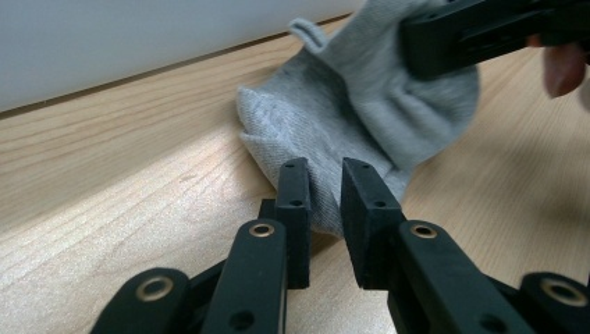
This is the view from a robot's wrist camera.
Prompt: When you look at this photo, can you tell me which of the two, the surface at (263, 203) or the sock seen at (361, 105), is positioned farther away from the camera that took it?
Response: the sock seen at (361, 105)

Prompt: how far away is the surface at (583, 142) from the camera in this shot
Response: 23.8 cm

Prompt: How much distance separates the camera from the surface at (508, 247)?
Response: 14.8 cm

Prompt: Which is nearest the camera out of the surface at (539, 174) and the surface at (280, 135)?
Response: the surface at (280, 135)

Prompt: distance camera the surface at (50, 123)
Response: 11.4 cm

Prompt: what is distance of the surface at (455, 102) to the camera
Response: 11.5 cm

